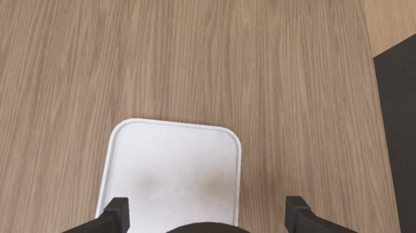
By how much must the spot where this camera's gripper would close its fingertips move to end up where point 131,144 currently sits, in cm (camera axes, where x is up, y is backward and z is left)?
(3.8, -5.8, 7.1)

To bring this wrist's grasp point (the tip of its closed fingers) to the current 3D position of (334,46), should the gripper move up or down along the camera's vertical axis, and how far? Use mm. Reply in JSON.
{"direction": "up", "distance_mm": 147}

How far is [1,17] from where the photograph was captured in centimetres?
22.3

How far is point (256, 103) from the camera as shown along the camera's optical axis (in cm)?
23.5

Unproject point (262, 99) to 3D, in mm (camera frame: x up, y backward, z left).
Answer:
(18, -236, -58)

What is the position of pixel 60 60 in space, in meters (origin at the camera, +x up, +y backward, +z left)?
(0.056, -0.221, 0.146)

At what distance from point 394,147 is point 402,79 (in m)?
0.159

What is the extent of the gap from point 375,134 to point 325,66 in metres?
0.092

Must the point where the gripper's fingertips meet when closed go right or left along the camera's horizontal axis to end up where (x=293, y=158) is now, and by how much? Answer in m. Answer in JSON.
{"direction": "right", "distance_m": 0.086}

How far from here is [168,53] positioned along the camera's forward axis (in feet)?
0.772

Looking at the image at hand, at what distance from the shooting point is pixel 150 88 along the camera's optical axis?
0.225 meters

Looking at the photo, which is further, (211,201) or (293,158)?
(293,158)

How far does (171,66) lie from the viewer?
0.233 m

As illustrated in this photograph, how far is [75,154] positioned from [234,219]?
0.509ft

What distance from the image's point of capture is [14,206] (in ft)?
0.618

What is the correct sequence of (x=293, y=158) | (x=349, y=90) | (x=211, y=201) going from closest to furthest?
(x=211, y=201) < (x=293, y=158) < (x=349, y=90)

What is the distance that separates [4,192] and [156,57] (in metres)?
0.180

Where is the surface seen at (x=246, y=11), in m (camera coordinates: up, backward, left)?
(0.122, -0.258, -0.044)

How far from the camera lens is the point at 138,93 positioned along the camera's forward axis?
0.729ft

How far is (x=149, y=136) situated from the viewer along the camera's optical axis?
211 mm

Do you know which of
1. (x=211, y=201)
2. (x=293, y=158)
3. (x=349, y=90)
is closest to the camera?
(x=211, y=201)

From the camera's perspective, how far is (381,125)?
0.807 ft

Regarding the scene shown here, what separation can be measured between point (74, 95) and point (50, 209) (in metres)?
0.103

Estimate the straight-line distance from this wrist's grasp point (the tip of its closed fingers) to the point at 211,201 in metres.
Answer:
0.057

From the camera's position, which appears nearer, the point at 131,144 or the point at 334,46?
the point at 131,144

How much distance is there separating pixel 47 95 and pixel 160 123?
0.112 metres
